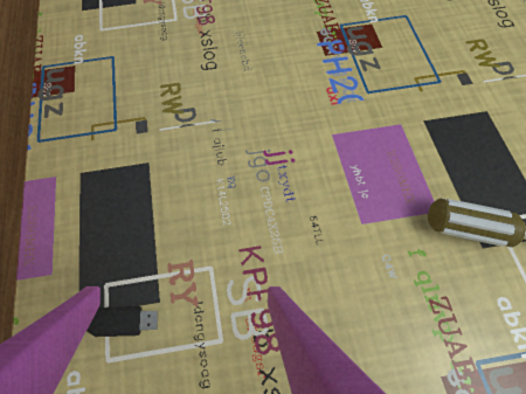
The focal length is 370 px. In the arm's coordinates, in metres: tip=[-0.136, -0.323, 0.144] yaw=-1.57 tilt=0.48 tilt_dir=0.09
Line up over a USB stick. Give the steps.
USB stick: pixel (122, 322)
Spot straight below the gripper: (203, 309)
Gap right in the image: about -0.056 m
Gap up in the image: about -0.008 m
Image right, in the arm's axes = (cos(yaw), sin(yaw)) = (cos(-1.57), sin(-1.57)) = (0.001, -1.000)
Image up, in the arm's axes = (-sin(yaw), cos(yaw)) = (1.000, 0.001)
Move = gap right * image right + gap up * image up = -0.056 * (0.001, -1.000) + (-0.008) * (1.000, 0.001) = (-0.008, 0.056) m
Goal = tip + move = (-0.136, -0.323) + (-0.008, 0.056) = (-0.144, -0.267) m
Length of the move = sqrt((-0.008)^2 + 0.056^2) = 0.057 m
Lined up before moving (within 0.02 m)? 0.057 >= 0.02, so no
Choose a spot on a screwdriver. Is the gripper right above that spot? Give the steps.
Screwdriver: pixel (493, 226)
Spot straight below the gripper: (203, 309)
Gap right in the image: about 0.204 m
Gap up in the image: about 0.051 m
Image right, in the arm's axes = (cos(yaw), sin(yaw)) = (cos(-1.57), sin(-1.57)) = (0.001, -1.000)
Image up, in the arm's axes = (-sin(yaw), cos(yaw)) = (1.000, 0.001)
Move = gap right * image right + gap up * image up = 0.204 * (0.001, -1.000) + 0.051 * (1.000, 0.001) = (0.051, -0.204) m
Goal = tip + move = (-0.136, -0.323) + (0.051, -0.204) = (-0.085, -0.527) m
Length of the move = sqrt(0.051^2 + (-0.204)^2) = 0.210 m
Lined up (within 0.02 m)? 0.210 >= 0.02, so no
